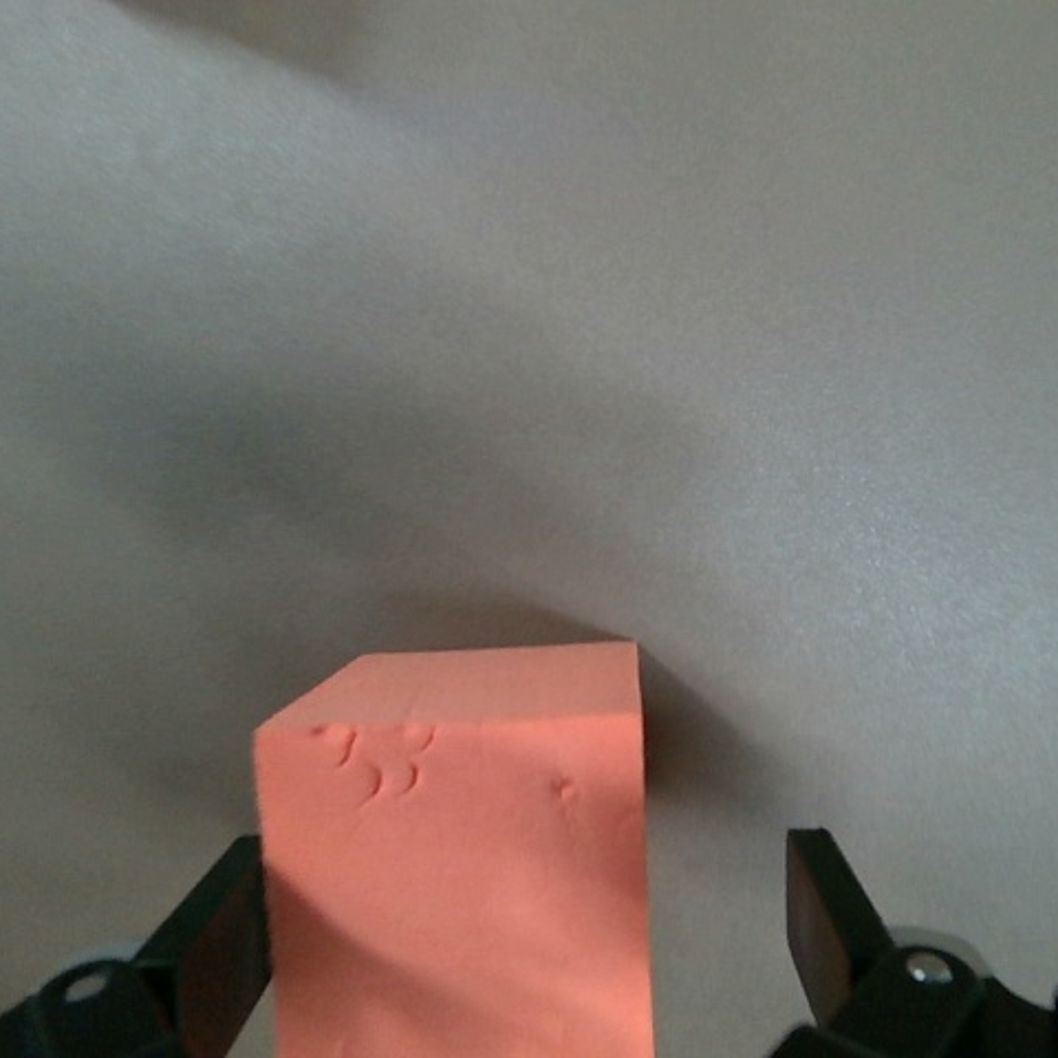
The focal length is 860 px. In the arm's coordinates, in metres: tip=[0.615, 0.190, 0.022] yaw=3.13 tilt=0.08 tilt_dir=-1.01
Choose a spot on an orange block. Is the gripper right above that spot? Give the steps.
Orange block: at (461, 858)
Spot straight below the gripper: (537, 843)
Gap right in the image ~ -0.008 m
Gap up in the image ~ 0.013 m
Image right, in the arm's axes = (cos(yaw), sin(yaw)) = (cos(3.13), sin(3.13)) = (-1.000, 0.012)
Image up, in the arm's axes = (-sin(yaw), cos(yaw)) = (-0.012, -1.000)
Move = gap right * image right + gap up * image up = -0.008 * (-1.000, 0.012) + 0.013 * (-0.012, -1.000) = (0.008, -0.013) m
Goal = tip + move = (0.615, 0.190) + (0.008, -0.013) = (0.623, 0.177) m
Length of the move = sqrt(0.008**2 + (-0.013)**2) = 0.015 m
Lined up (within 0.02 m)? 0.015 < 0.02, so yes
